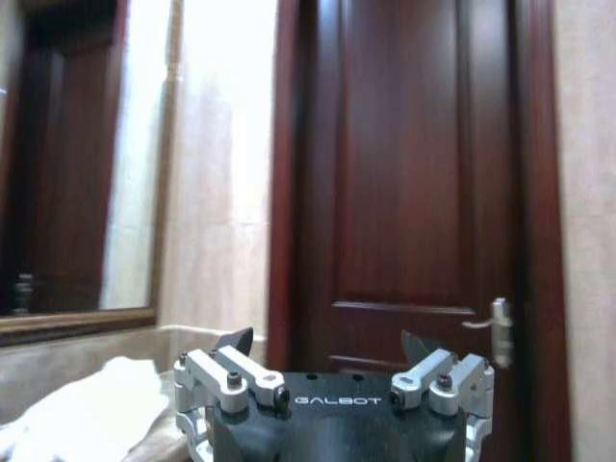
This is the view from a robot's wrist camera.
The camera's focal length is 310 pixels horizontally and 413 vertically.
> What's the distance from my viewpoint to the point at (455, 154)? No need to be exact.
966 mm
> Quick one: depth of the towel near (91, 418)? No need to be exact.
607 mm
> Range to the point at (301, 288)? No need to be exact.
1069 mm
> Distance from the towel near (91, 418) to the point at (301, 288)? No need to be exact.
621 mm
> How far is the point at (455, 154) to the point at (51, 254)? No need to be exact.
1702 mm
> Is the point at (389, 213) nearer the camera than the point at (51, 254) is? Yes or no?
Yes
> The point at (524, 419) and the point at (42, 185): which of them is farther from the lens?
The point at (42, 185)
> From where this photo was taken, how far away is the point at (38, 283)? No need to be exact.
1424 mm
